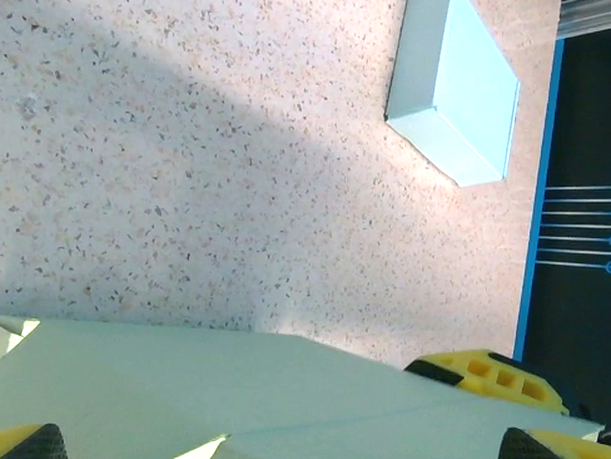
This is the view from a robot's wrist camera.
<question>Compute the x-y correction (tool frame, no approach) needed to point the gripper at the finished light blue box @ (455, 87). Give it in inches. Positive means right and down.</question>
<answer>(+5.1, -1.2)</answer>
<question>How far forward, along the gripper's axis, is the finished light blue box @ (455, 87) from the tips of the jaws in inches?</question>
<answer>12.9</answer>
